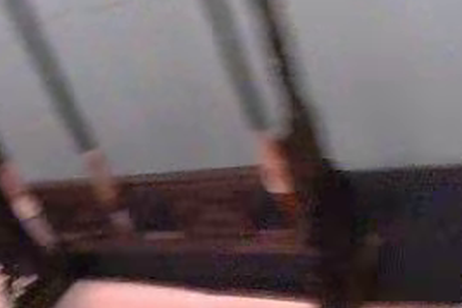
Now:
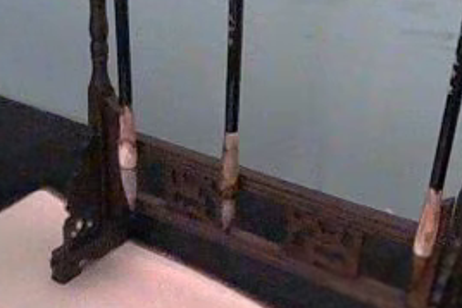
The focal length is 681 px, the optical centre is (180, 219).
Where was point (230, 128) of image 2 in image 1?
[83, 148]
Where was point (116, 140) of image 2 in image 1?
[9, 197]
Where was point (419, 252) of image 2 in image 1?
[281, 190]
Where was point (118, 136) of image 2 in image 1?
[8, 194]
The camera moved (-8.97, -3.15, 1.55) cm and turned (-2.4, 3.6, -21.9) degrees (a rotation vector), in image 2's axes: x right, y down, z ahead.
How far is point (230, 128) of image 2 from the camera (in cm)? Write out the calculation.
Match in image 1: (83, 148)
Lens distortion: small
With the camera's turn undone = (83, 148) rotated by (2.4, -3.6, 21.9) degrees = (79, 79)
Disparity in x = 79 - 230 = -151 px
Pixels from centre = 79 - 180 = -101 px
Depth = (focal length · move right - pixels from centre · move ahead) / disparity = (681 · (-8.97) - (-101) · 1.55) / (-151) = (-6108.57 - (-156.55)) / (-151) = -5952.02 / (-151) = 39.4 cm
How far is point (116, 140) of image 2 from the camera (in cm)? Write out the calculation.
Match in image 1: (9, 197)
Lens distortion: small
With the camera's turn undone = (9, 197) rotated by (2.4, -3.6, 21.9) degrees = (-10, 97)
Disparity in x = -10 - 116 = -126 px
Pixels from centre = -10 - 180 = -190 px
Depth = (focal length · move right - pixels from centre · move ahead) / disparity = (681 · (-8.97) - (-190) · 1.55) / (-126) = (-6108.57 - (-294.5)) / (-126) = -5814.07 / (-126) = 46.1 cm
